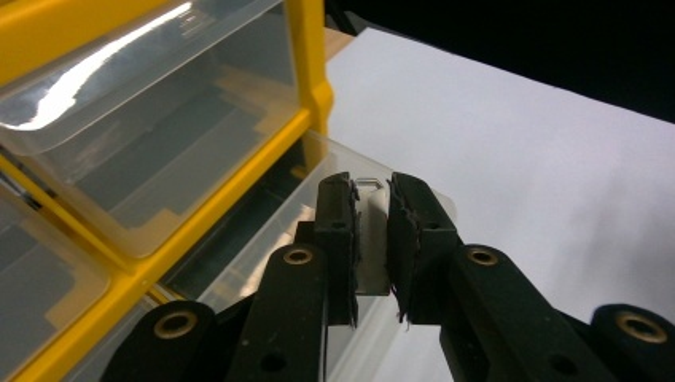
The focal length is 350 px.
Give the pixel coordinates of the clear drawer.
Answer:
(261,231)

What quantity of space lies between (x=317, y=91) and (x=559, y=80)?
0.376m

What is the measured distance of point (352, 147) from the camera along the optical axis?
0.345 metres

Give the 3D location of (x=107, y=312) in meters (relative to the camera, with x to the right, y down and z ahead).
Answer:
(-0.087, 0.047, 0.131)

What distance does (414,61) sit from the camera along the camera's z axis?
17.07 inches

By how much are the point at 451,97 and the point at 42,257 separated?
15.01 inches

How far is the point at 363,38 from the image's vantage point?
46.9 cm

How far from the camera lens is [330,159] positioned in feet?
0.666

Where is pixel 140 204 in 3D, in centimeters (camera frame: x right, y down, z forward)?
(-7.3, 0.5, 12.8)

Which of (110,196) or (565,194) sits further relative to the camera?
(565,194)

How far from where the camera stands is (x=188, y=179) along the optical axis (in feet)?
0.471

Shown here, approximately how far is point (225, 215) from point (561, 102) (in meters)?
0.381

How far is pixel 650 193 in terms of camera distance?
0.303m

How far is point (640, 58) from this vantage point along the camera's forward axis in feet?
1.187

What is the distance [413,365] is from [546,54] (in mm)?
391

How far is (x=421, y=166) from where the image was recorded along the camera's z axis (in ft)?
1.078

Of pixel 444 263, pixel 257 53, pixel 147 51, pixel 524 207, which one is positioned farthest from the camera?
pixel 524 207

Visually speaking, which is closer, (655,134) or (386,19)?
(655,134)
